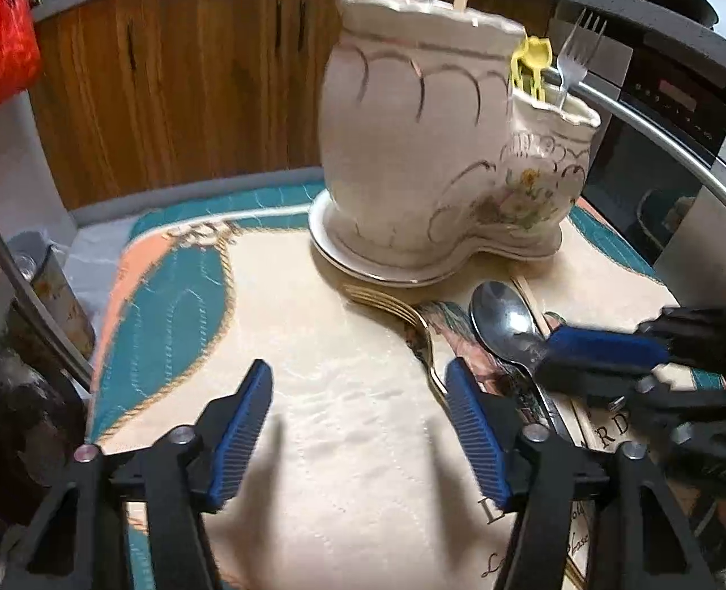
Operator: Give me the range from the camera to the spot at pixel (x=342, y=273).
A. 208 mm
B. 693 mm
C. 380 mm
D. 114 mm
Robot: A. 208 mm
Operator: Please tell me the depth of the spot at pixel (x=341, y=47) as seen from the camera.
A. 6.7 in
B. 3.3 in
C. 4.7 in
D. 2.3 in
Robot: C. 4.7 in
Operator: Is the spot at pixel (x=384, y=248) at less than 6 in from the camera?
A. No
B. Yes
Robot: A. No
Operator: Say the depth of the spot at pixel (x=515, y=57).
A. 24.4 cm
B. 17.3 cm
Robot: B. 17.3 cm
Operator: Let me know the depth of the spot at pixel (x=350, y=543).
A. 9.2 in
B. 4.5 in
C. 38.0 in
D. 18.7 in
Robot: B. 4.5 in
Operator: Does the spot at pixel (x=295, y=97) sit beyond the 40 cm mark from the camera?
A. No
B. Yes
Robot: B. Yes
